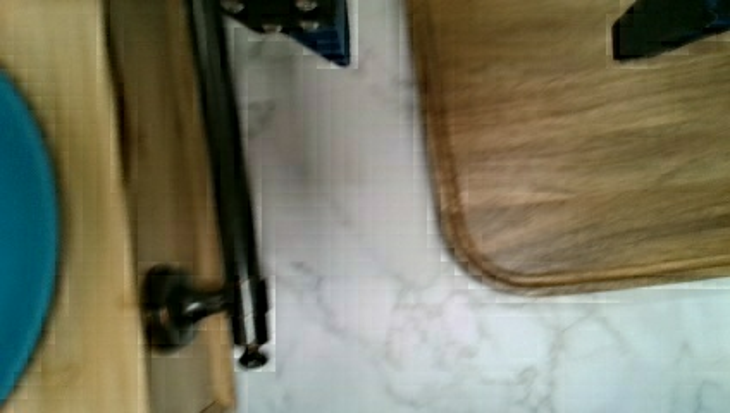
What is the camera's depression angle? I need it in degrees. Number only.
83

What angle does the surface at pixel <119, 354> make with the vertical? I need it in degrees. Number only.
87

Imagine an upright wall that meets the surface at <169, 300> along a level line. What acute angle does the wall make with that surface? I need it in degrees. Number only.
34

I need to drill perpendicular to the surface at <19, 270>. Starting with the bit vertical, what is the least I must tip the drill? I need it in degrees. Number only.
25

